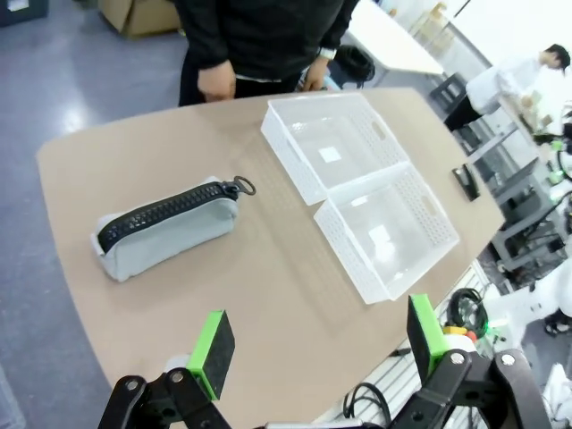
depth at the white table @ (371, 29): 127.7 centimeters
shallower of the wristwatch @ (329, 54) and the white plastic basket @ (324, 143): The white plastic basket
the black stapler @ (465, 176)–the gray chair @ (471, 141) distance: 263.5 centimeters
